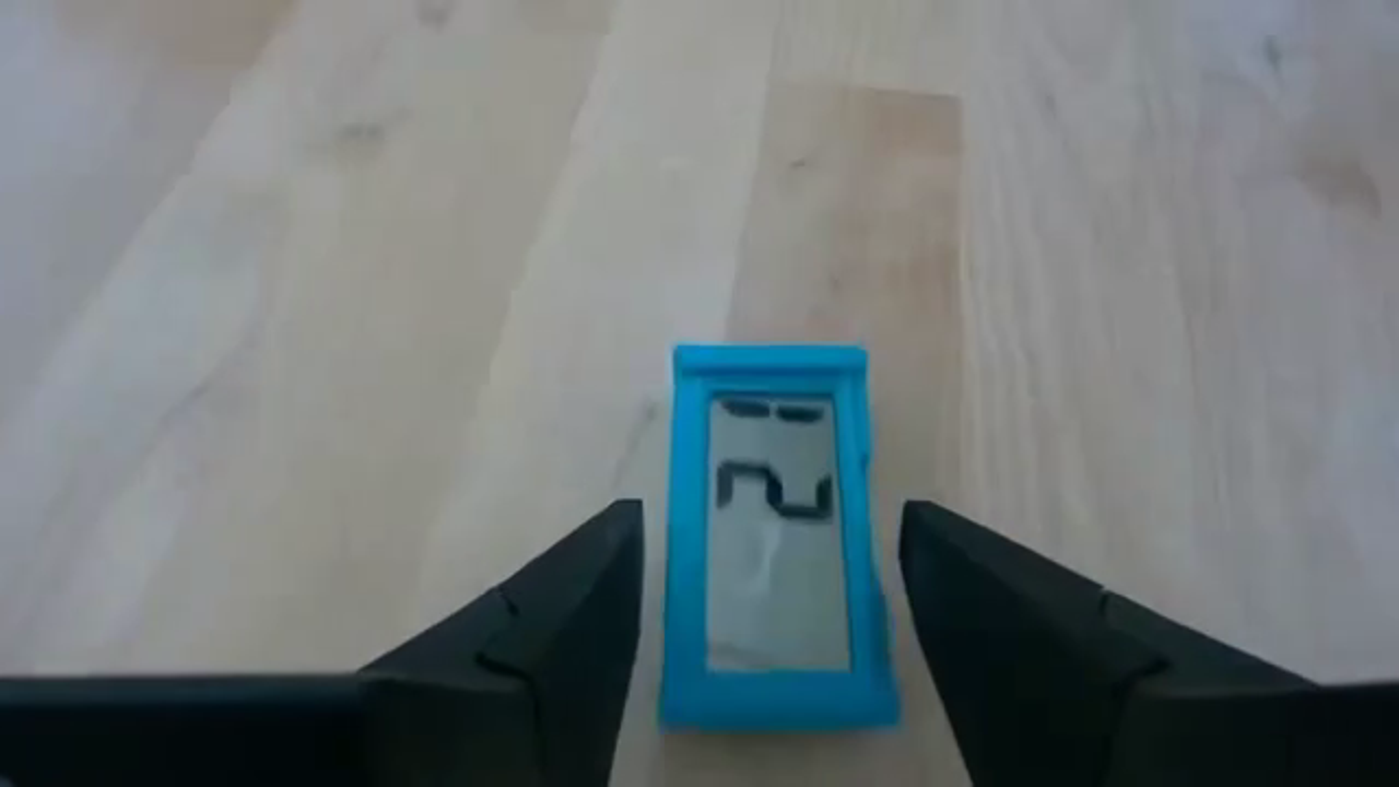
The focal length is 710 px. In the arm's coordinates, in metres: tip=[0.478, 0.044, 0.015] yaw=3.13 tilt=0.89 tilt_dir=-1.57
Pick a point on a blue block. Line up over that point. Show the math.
Blue block: at (781, 536)
Where the gripper would land: (770, 525)
Offset right in the picture ≈ 0.002 m
Offset up in the picture ≈ -0.001 m
Picture right, in the arm's axes = (cos(yaw), sin(yaw)) = (cos(3.13), sin(3.13)) = (-1.000, 0.012)
Picture up, in the arm's axes = (-sin(yaw), cos(yaw)) = (-0.012, -1.000)
Move = offset right × picture right + offset up × picture up = 0.002 × (-1.000, 0.012) + (-0.001) × (-0.012, -1.000) = (-0.002, 0.001) m
Target = tip + move = (0.478, 0.044) + (-0.002, 0.001) = (0.476, 0.045) m
Length of the move = √((-0.002)² + 0.001²) = 0.002 m
Lined up before the move (within 0.02 m)? 0.002 < 0.02, so yes
